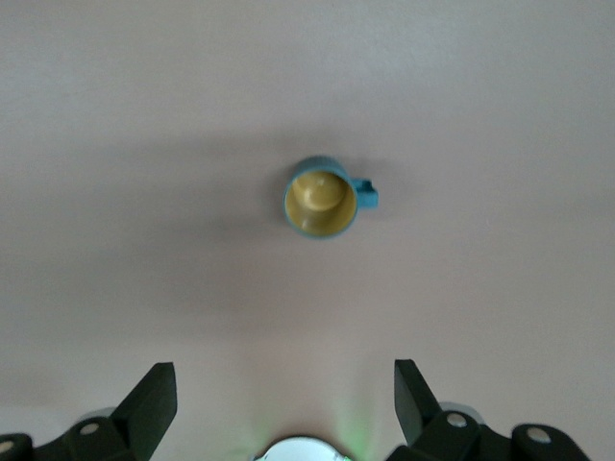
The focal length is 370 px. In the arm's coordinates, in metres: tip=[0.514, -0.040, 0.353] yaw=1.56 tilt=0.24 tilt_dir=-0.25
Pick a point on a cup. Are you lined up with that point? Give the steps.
Cup: pixel (323, 199)
Where the gripper would land: (313, 187)
Error right in the image ≈ 0.013 m
Error up in the image ≈ -0.016 m
Image right, in the arm's axes = (cos(yaw), sin(yaw)) = (cos(1.56), sin(1.56)) = (0.011, 1.000)
Image up, in the arm's axes = (-sin(yaw), cos(yaw)) = (-1.000, 0.011)
Move = error right * image right + error up * image up = 0.013 * (0.011, 1.000) + (-0.016) * (-1.000, 0.011) = (0.016, 0.013) m
Goal = tip + move = (0.514, -0.040) + (0.016, 0.013) = (0.530, -0.027) m
Length of the move = sqrt(0.016^2 + 0.013^2) = 0.021 m
Lined up (within 0.02 m)? 0.021 >= 0.02, so no
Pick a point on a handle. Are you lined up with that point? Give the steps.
Handle: pixel (366, 192)
Where the gripper would land: (313, 187)
Error right in the image ≈ 0.066 m
Error up in the image ≈ 0.004 m
Image right, in the arm's axes = (cos(yaw), sin(yaw)) = (cos(1.56), sin(1.56)) = (0.011, 1.000)
Image up, in the arm's axes = (-sin(yaw), cos(yaw)) = (-1.000, 0.011)
Move = error right * image right + error up * image up = 0.066 * (0.011, 1.000) + 0.004 * (-1.000, 0.011) = (-0.003, 0.066) m
Goal = tip + move = (0.514, -0.040) + (-0.003, 0.066) = (0.511, 0.026) m
Length of the move = sqrt((-0.003)^2 + 0.066^2) = 0.066 m
Lined up (within 0.02 m)? 0.066 >= 0.02, so no
